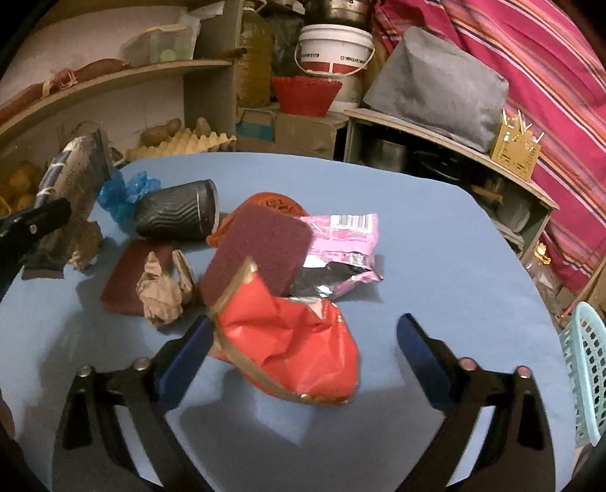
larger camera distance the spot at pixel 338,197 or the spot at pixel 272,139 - the spot at pixel 272,139
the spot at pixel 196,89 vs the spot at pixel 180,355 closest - the spot at pixel 180,355
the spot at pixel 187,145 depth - 600 mm
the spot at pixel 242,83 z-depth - 646 mm
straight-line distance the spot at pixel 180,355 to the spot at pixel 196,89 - 891 mm
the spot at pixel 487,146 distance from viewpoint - 515 mm
